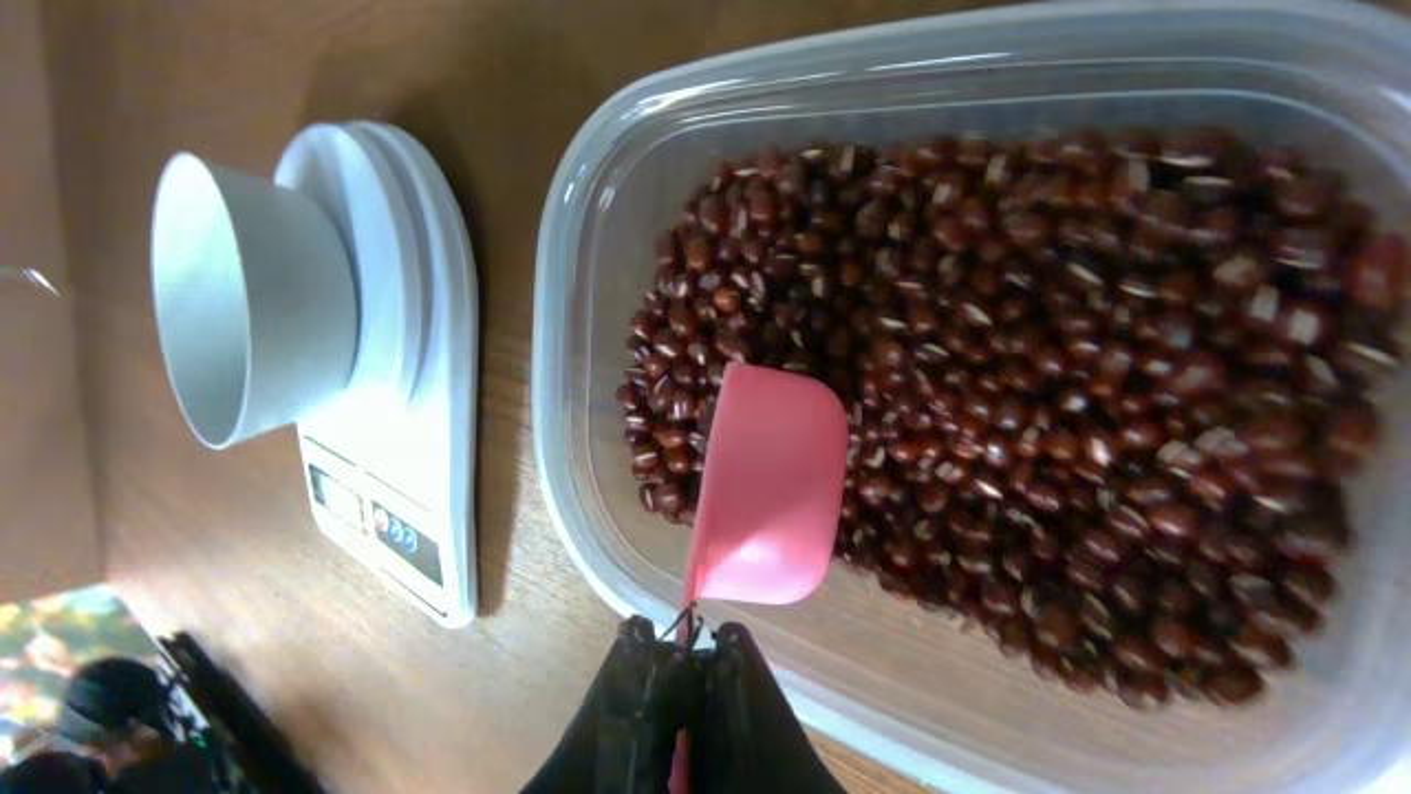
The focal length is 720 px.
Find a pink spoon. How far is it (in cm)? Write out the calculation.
Position in the image: (777, 453)
Endpoints: (701, 483), (838, 507)
Size in the image = √((838 - 701)² + (507 - 483)²) = 139 px
Physical size ≈ 2.5 cm
Distance = focal length × physical size / size in the image = 720 × 2.5 / 139 = 12.9 cm
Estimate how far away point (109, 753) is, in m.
0.560
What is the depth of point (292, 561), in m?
0.493
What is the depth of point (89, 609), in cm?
221.1
